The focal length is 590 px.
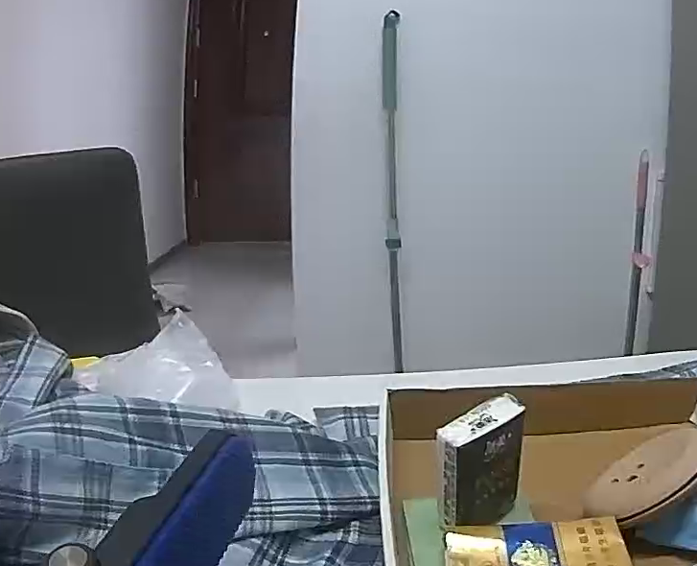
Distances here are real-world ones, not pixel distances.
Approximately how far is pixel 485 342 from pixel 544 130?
563mm

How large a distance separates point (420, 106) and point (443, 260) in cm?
38.1

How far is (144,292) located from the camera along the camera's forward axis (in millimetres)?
1069

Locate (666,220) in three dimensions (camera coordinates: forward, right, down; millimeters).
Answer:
(1331, 799, -160)

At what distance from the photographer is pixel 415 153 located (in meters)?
1.386

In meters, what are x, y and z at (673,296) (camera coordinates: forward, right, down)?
(1.298, 0.796, 0.039)

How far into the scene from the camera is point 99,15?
2.584m

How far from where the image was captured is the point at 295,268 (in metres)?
1.482

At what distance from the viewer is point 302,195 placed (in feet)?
4.690

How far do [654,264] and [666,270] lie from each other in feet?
0.235

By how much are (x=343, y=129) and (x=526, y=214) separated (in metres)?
0.498

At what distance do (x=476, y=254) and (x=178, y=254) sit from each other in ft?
9.603

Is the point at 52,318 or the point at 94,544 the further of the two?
the point at 52,318

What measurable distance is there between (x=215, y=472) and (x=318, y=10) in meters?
1.391

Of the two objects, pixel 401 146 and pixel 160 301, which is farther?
pixel 160 301

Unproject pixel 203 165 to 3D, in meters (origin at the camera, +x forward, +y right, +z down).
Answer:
(4.047, -1.051, -0.804)

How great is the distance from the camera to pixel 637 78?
1.286m

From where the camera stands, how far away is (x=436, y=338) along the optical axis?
150.1 centimetres

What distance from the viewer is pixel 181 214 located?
408.7cm

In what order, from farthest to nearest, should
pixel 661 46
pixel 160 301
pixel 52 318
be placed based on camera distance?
pixel 160 301
pixel 661 46
pixel 52 318

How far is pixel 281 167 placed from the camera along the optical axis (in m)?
3.981

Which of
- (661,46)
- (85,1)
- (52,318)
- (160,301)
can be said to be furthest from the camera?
(160,301)

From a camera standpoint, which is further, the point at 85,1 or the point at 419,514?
the point at 85,1
